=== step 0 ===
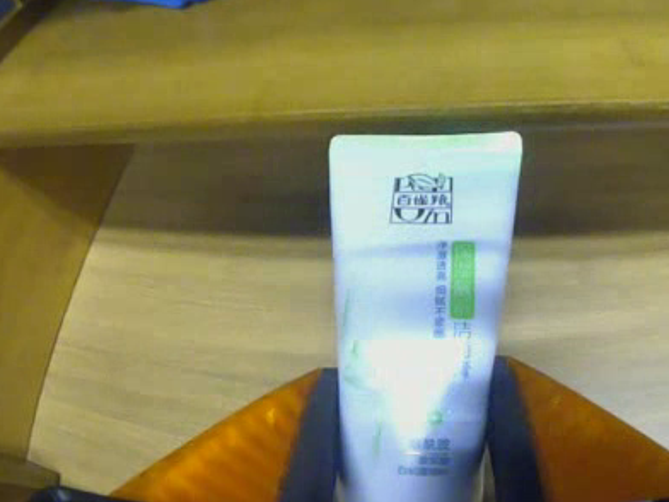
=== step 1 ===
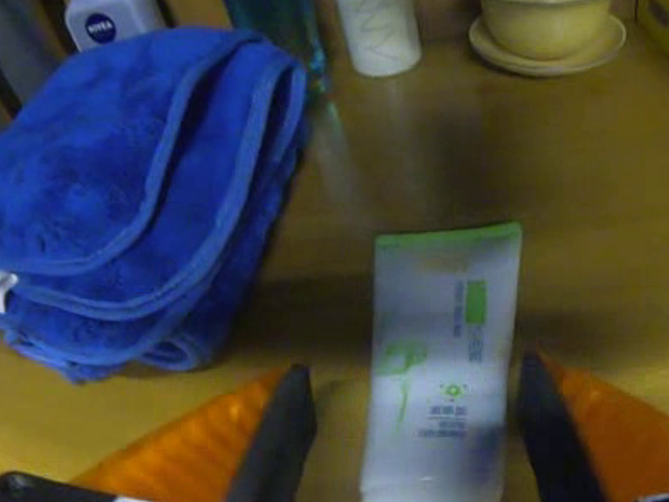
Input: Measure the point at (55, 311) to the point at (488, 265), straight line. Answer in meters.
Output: 0.174 meters
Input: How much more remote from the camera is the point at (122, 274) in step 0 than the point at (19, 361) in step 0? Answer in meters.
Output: 0.052 meters
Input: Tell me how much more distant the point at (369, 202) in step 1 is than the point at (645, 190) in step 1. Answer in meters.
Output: 0.043 meters
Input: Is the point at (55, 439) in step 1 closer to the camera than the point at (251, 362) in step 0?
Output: yep
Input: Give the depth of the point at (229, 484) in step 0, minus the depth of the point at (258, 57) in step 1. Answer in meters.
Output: -0.135 meters
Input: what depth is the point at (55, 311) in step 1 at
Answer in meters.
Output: 0.209 meters
